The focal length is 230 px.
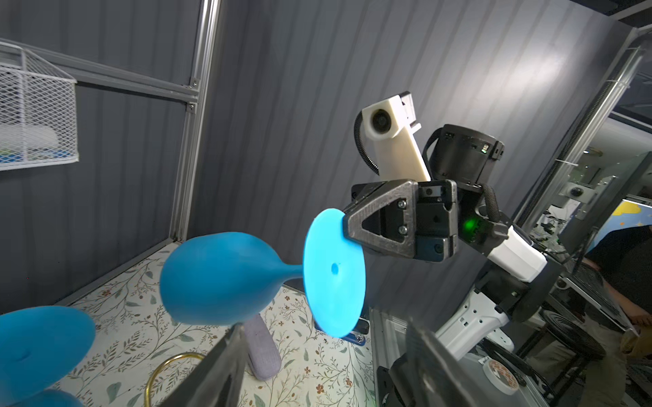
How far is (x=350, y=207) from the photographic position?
0.589ft

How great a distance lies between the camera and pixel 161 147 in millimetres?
636

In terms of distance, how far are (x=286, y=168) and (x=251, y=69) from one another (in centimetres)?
27.7

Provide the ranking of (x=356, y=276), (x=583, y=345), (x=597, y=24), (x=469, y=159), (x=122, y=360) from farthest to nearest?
(x=583, y=345) > (x=597, y=24) > (x=122, y=360) > (x=469, y=159) > (x=356, y=276)

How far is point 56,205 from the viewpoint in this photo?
1.444ft

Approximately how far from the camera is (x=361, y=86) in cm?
62.3

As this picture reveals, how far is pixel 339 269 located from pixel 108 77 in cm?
57.4

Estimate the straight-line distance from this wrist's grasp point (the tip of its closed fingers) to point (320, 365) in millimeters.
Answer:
568

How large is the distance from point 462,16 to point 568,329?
187.5 centimetres

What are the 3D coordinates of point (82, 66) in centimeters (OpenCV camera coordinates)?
(-41.9, -22.0, 39.1)

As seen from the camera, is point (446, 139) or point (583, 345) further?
point (583, 345)

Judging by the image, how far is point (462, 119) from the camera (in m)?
0.615

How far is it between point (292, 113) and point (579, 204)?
0.825 metres

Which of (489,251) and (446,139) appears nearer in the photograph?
(446,139)

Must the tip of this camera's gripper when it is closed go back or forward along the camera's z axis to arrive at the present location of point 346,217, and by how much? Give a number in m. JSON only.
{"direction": "forward", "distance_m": 0.070}

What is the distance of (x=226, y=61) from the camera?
25.69 inches

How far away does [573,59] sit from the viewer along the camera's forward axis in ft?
1.808

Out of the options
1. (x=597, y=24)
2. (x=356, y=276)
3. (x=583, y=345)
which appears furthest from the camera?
(x=583, y=345)

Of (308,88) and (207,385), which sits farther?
(308,88)

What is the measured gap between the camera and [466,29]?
55.9 cm

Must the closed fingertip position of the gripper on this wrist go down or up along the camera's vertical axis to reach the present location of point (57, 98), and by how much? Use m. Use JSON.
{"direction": "up", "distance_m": 0.175}

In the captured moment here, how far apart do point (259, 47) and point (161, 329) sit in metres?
0.704

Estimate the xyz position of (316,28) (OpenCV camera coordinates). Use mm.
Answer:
(-27, -431, 601)

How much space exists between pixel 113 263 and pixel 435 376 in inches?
32.44

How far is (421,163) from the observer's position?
21.9 centimetres

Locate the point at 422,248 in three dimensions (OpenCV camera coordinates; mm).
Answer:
(85, 37, 202)

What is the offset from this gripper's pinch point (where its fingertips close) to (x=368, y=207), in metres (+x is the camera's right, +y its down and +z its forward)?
(0.033, -0.048, 0.084)
